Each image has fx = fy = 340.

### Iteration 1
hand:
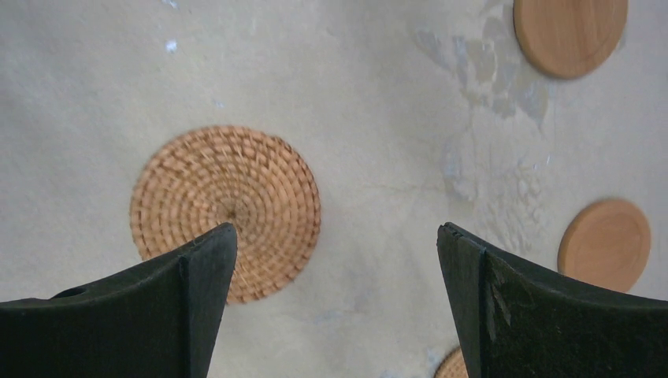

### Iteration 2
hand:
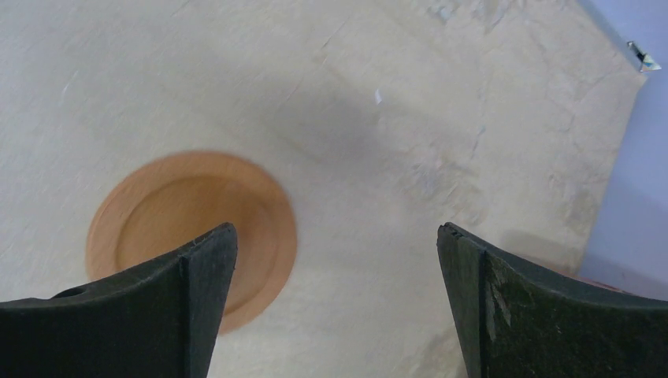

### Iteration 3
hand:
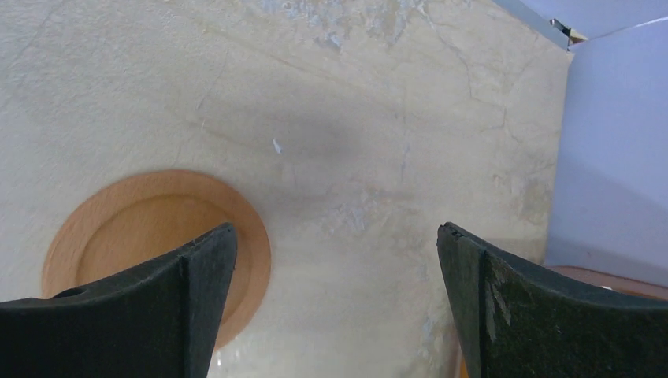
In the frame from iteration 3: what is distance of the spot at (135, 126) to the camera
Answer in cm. 14.4 centimetres
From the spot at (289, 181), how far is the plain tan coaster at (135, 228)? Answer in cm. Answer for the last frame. 7.5 centimetres
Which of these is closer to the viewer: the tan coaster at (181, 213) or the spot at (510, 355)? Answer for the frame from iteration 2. The spot at (510, 355)
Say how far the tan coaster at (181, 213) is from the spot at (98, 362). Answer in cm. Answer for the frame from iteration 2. 9.3 centimetres
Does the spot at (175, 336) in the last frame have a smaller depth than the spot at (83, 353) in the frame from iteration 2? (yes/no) No
